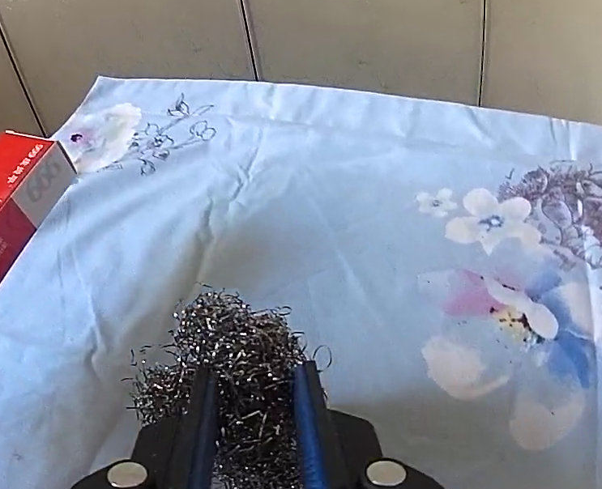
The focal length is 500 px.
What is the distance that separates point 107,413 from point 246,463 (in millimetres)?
102

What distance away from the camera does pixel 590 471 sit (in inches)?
6.19

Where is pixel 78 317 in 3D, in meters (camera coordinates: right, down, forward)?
(-0.114, 0.038, 0.237)

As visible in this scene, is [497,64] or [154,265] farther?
[497,64]

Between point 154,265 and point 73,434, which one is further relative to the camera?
point 154,265

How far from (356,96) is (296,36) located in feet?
1.56

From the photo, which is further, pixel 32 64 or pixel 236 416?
pixel 32 64

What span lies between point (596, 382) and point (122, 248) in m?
0.25

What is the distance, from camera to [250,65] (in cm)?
77.2

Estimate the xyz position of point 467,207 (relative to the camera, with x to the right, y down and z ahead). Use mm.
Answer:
(92, -20, 264)

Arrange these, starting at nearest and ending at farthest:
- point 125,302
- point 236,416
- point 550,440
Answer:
point 236,416 → point 550,440 → point 125,302

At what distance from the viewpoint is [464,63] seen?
79.9 centimetres

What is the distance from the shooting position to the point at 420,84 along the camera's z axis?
0.82m

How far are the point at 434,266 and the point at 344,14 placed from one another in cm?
61.3

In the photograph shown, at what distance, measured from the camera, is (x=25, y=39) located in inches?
26.62

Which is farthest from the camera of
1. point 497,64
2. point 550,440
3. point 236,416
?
point 497,64

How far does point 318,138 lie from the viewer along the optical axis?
12.36 inches

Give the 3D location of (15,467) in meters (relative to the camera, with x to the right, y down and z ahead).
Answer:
(-0.123, 0.098, 0.177)

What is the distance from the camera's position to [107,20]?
0.68 metres

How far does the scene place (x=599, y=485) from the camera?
0.15 m

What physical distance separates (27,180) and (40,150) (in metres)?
0.02

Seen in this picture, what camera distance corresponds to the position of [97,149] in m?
0.34

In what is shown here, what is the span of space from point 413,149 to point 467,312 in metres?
0.12
